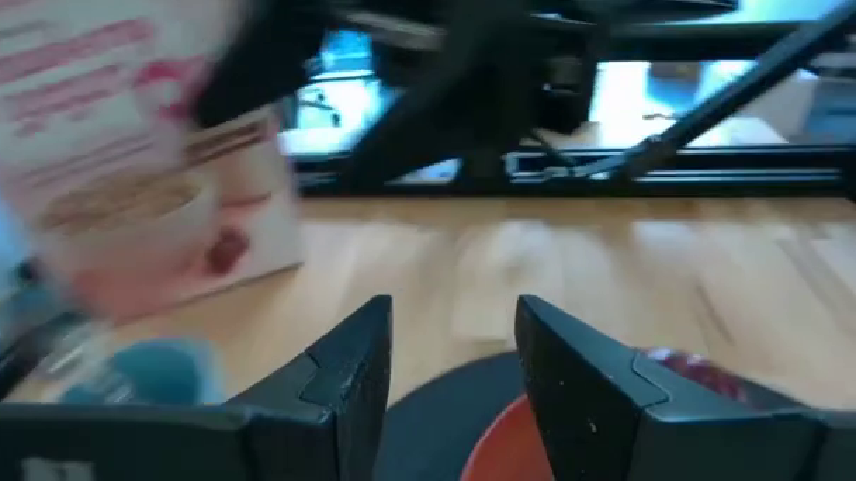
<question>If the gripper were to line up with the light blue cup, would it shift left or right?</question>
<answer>left</answer>
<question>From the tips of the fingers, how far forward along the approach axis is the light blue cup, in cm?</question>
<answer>10.8</answer>
